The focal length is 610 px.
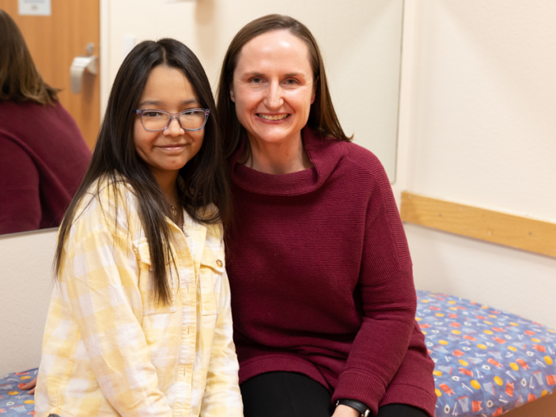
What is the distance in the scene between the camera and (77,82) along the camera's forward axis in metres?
1.72

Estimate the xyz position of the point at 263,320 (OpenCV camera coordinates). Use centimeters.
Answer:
(-3, 25, 135)

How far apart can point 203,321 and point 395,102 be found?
1.49m

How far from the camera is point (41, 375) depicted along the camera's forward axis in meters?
1.10

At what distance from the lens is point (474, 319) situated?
2.04m

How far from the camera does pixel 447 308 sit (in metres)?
2.14

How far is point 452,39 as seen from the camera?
2219mm

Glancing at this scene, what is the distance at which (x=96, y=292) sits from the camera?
1.06 metres

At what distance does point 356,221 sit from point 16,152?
922 millimetres

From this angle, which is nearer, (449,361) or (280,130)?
(280,130)

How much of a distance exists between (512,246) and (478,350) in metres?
0.43

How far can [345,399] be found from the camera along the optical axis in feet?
4.00

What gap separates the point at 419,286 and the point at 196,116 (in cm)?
154

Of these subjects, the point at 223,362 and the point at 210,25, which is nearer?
the point at 223,362

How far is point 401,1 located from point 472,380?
4.68ft

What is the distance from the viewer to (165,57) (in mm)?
1180

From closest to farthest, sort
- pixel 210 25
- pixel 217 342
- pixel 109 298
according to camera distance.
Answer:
pixel 109 298 → pixel 217 342 → pixel 210 25

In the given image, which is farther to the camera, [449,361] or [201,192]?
[449,361]

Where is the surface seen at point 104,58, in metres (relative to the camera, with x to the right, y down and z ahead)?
(-0.52, -0.45, 1.80)

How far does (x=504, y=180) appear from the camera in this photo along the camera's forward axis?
210cm

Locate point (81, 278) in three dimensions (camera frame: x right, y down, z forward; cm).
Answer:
(-35, 13, 107)

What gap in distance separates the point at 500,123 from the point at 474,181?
0.22 meters

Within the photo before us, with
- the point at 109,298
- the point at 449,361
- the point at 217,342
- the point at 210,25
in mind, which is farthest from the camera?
the point at 210,25
